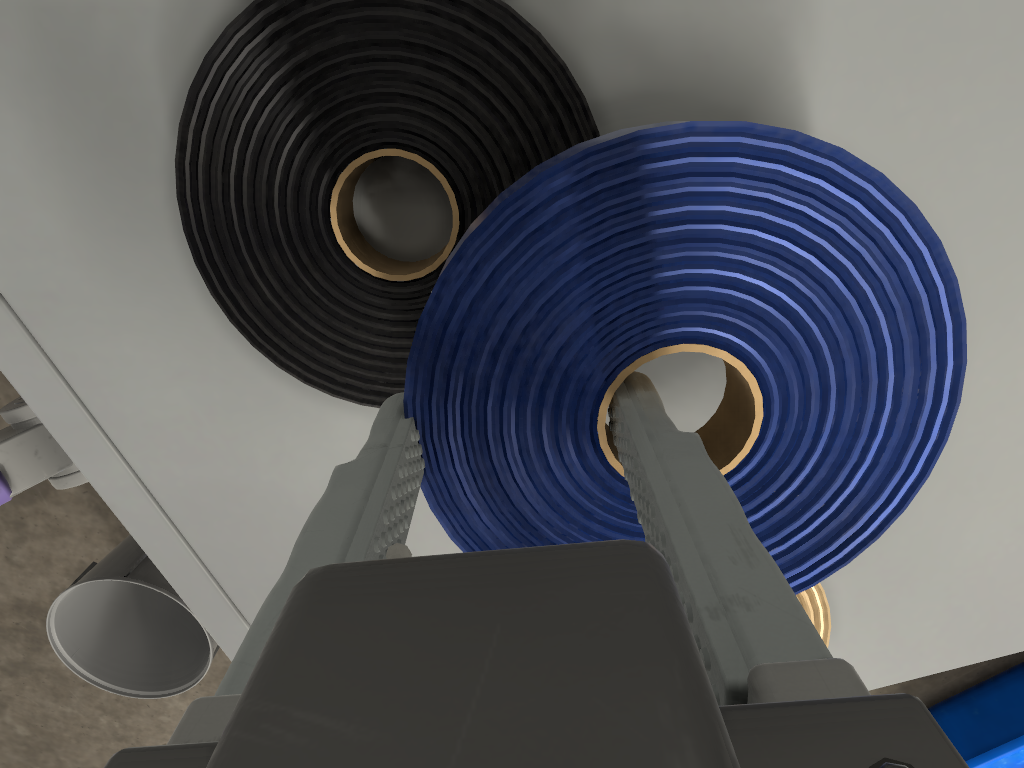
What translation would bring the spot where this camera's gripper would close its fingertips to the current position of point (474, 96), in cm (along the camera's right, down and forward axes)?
(-1.3, -9.4, 1.2)

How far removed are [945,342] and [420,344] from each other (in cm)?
12.6

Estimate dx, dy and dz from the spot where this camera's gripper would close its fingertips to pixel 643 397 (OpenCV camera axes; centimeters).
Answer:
(3.1, -0.4, -2.2)

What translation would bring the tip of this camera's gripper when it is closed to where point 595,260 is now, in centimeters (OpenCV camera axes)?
(1.7, -3.5, -3.3)

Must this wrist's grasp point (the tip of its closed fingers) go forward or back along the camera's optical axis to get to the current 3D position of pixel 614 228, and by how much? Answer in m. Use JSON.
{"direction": "back", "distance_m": 0.036}

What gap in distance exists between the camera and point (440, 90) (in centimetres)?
17.9

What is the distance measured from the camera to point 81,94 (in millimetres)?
200

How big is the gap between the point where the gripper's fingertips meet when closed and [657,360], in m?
0.09

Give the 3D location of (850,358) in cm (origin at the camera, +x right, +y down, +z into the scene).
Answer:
(8.2, -0.6, 14.5)

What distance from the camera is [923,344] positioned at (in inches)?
5.66

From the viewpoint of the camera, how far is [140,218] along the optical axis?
216 millimetres

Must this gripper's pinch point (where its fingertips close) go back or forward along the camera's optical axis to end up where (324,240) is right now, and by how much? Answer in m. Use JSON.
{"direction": "forward", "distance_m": 0.029}

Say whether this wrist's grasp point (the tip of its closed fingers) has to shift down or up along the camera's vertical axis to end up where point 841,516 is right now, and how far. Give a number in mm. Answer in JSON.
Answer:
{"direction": "down", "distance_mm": 29}

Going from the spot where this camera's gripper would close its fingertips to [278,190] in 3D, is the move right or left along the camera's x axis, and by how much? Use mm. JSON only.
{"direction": "left", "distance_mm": 77}

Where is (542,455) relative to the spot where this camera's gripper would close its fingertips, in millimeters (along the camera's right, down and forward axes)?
(6, 12, -13)

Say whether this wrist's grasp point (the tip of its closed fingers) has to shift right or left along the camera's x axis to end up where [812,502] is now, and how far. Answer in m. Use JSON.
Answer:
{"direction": "right", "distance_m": 0.080}

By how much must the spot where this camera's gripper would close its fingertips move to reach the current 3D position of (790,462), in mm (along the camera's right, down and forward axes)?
(72, 14, -12)

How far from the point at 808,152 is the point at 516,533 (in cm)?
11.6

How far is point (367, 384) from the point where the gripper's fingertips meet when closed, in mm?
74

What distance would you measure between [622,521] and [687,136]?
0.10 metres
